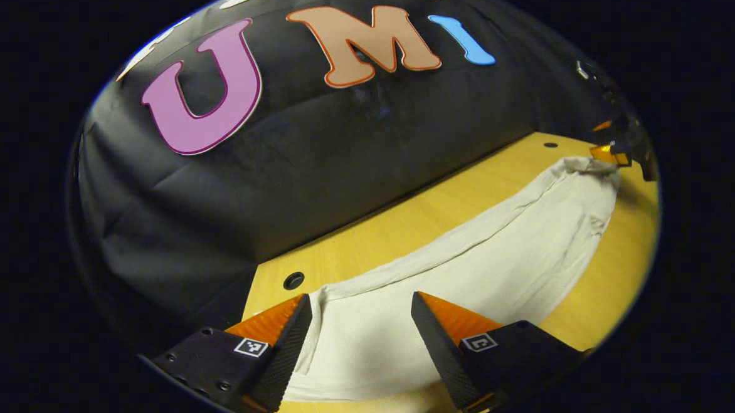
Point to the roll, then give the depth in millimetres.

I'd need a view that shows the roll, and this one doesn't.

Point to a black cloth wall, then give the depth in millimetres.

273,169, 364 millimetres

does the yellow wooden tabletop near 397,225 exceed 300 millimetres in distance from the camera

Yes

